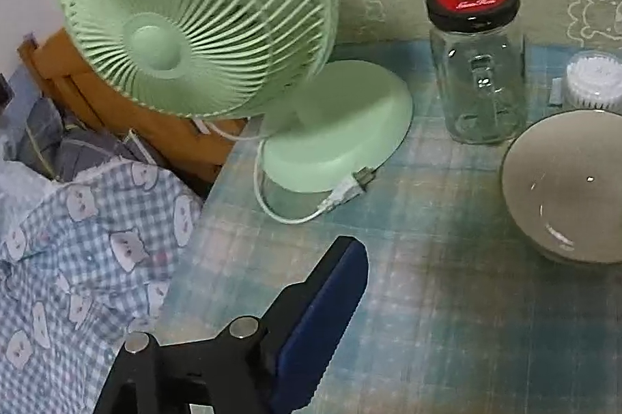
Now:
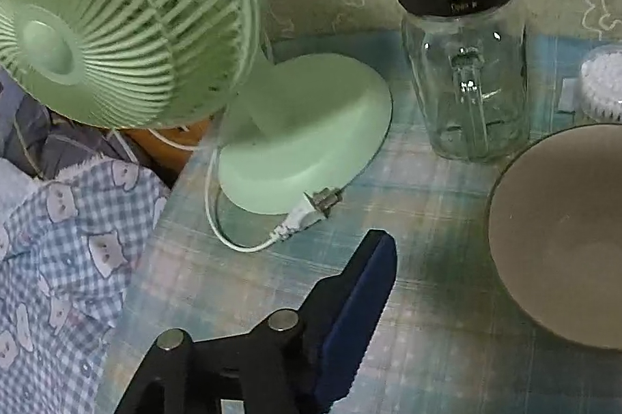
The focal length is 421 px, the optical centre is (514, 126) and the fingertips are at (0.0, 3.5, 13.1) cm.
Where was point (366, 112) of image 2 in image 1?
[393, 107]
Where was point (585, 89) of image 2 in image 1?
[570, 84]
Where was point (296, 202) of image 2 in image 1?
[339, 180]
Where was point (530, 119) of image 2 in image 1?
[526, 111]
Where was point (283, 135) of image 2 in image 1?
[321, 127]
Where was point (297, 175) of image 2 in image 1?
[336, 159]
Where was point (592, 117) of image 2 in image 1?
[576, 106]
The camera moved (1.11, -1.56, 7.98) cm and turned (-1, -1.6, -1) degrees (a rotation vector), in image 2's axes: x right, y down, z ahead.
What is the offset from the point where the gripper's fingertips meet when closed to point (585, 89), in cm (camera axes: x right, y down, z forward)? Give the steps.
Match in image 1: (570, 84)
Lens distortion: too large to triangulate
Depth by eye ~ 24.9 cm
Right of the camera ~ 4.3 cm
Down from the camera ~ -2.3 cm
Offset = (right, down, depth) - fingertips = (4.3, -2.3, 24.9) - (0.0, 3.5, 13.1) = (4.3, -5.8, 11.8) cm
If I closed now, would that point be between the fingertips? no
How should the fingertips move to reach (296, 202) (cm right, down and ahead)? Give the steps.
Match in image 1: (339, 180)
Lens distortion: too large to triangulate
Depth by eye ~ 27.0 cm
Right of the camera ~ -15.7 cm
Down from the camera ~ 5.5 cm
Offset = (right, down, depth) - fingertips = (-15.7, 5.5, 27.0) - (0.0, 3.5, 13.1) = (-15.7, 2.0, 13.9) cm
If I closed now, would that point be between the fingertips? no
